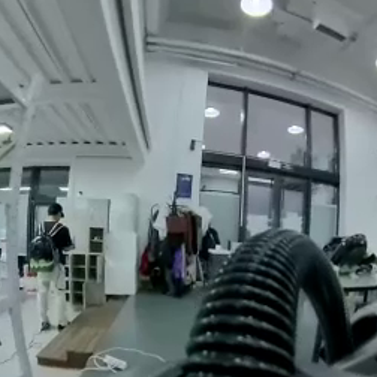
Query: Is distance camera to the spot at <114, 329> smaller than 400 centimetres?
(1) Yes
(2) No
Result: 1
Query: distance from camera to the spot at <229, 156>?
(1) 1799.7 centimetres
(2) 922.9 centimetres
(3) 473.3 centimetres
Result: 3
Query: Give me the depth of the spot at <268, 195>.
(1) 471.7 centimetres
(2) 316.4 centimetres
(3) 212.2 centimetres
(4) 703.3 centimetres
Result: 1
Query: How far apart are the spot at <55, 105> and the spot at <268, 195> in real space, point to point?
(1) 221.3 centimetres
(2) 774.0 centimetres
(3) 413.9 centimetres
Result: 3
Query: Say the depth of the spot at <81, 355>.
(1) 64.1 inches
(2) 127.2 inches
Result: 1
